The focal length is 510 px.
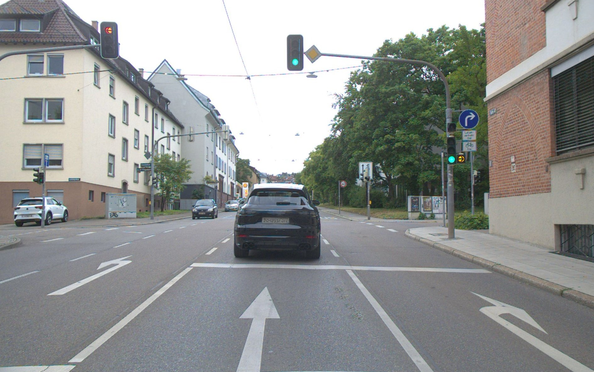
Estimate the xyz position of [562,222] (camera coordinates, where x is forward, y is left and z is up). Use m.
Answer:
(12.17, -6.38, -0.83)

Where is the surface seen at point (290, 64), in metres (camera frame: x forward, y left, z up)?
(15.79, 0.20, 3.59)

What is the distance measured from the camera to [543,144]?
13070mm

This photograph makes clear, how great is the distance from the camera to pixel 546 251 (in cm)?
1225

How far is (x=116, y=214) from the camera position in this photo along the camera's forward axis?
3449 cm

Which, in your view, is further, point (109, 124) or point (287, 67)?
point (109, 124)

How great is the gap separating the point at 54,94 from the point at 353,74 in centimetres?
2250

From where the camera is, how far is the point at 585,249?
37.9ft

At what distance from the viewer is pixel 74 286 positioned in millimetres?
8316

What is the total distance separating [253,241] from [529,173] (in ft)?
26.5

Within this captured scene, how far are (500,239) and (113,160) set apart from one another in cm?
3201

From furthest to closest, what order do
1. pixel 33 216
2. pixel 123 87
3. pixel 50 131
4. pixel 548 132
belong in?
pixel 123 87 > pixel 50 131 > pixel 33 216 > pixel 548 132

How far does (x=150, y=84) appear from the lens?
65.2 meters

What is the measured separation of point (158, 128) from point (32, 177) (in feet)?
69.1

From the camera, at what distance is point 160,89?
65.2 metres

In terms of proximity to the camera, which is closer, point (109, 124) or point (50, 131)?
point (50, 131)

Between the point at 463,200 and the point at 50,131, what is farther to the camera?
the point at 463,200

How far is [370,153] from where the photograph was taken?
39.2 meters

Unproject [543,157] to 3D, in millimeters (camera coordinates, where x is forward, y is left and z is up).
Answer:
(13063, -6365, 700)

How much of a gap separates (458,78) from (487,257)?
11.1 m

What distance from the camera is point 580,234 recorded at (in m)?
11.7

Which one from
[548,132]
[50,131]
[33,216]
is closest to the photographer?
[548,132]

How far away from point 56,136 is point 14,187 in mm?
4125
